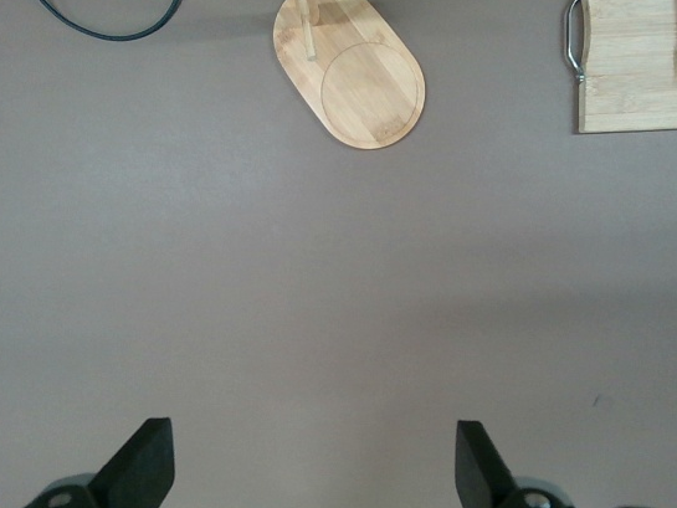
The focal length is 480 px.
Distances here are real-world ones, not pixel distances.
* **line length point [668, 140] to point [455, 109]:** 27.6 cm
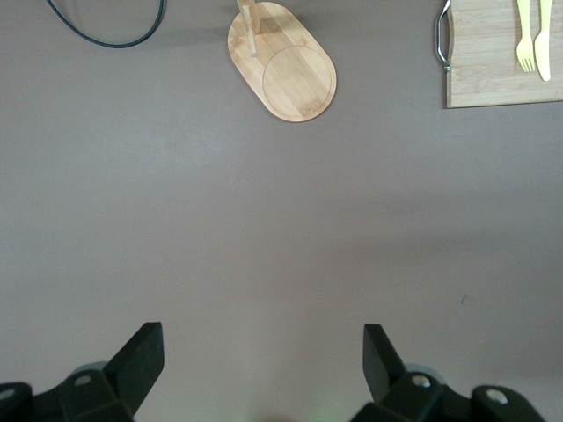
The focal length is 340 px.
* **line length point [486, 210] to point [504, 308]:** 19.7 cm
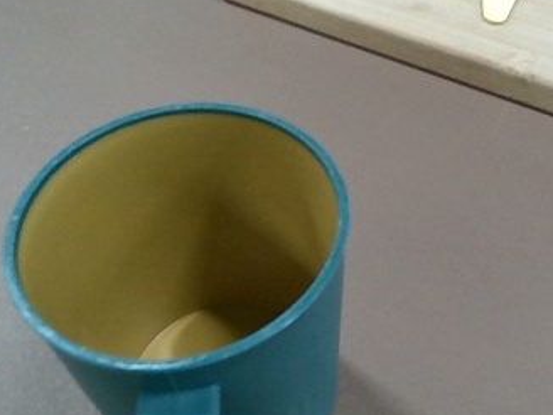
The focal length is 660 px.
* **line length point [209, 66] to point [481, 162]:** 15.6 cm
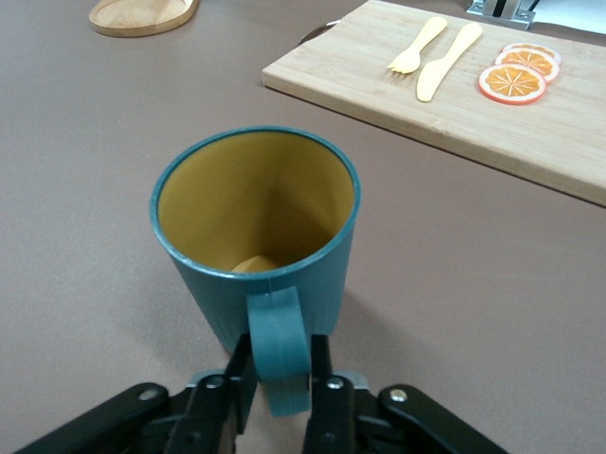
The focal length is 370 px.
* **line length point [46, 159] to point [591, 353]:** 41.5 cm
